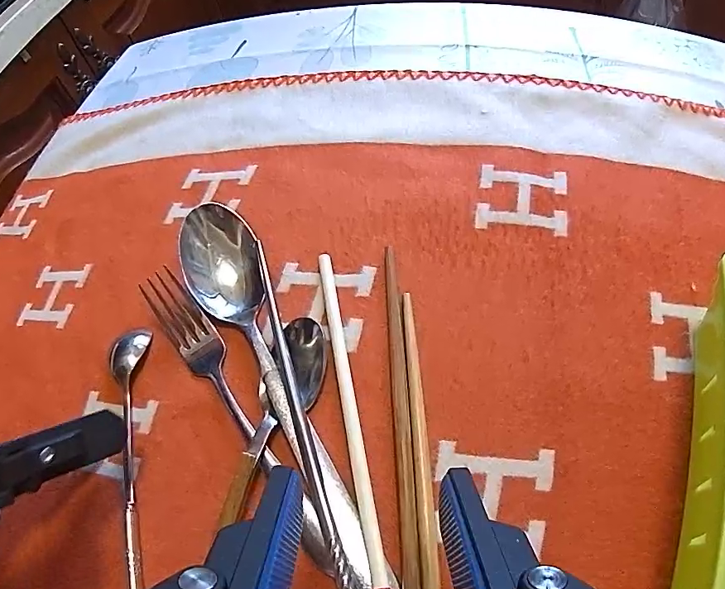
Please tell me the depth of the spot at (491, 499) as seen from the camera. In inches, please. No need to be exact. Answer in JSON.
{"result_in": 8}
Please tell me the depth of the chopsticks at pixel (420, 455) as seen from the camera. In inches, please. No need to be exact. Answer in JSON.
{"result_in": 9}
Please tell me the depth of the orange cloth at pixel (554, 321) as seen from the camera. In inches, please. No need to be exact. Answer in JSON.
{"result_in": 10}
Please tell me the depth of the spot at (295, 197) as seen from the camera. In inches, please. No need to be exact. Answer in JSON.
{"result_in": 13}
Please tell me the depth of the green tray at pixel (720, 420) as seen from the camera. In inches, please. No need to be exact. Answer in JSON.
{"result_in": 7}
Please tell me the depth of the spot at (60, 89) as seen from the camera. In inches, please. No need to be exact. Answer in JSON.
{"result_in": 23}
